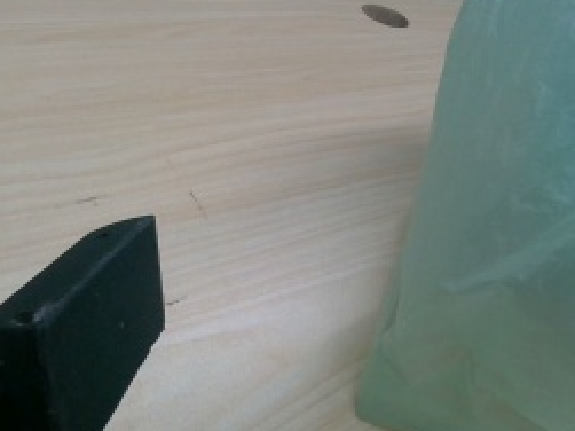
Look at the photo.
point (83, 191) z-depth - 23.1cm
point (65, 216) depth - 21.9cm
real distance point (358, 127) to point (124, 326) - 26.1cm
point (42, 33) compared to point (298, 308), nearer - point (298, 308)
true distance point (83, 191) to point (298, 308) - 11.0cm
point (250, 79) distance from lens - 33.5cm
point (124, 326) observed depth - 8.3cm
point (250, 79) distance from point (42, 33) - 13.0cm
